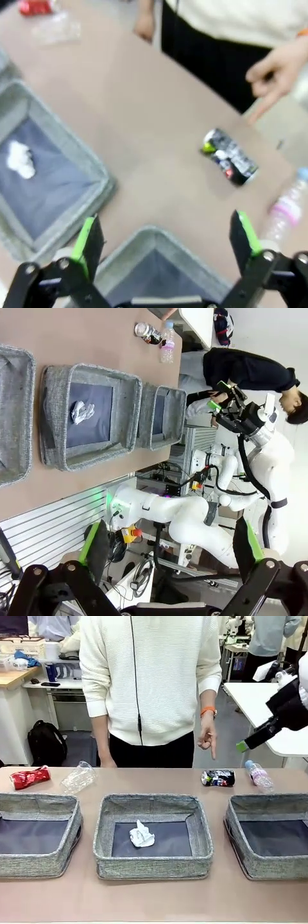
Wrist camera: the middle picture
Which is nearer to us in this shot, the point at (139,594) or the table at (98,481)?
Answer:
table at (98,481)
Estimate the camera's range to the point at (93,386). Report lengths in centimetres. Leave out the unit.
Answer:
57.2
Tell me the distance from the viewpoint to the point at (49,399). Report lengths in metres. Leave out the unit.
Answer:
0.411
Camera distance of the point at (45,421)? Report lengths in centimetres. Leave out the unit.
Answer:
43.8
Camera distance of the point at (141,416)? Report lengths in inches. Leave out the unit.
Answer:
29.4
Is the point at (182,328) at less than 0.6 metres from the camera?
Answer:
No.
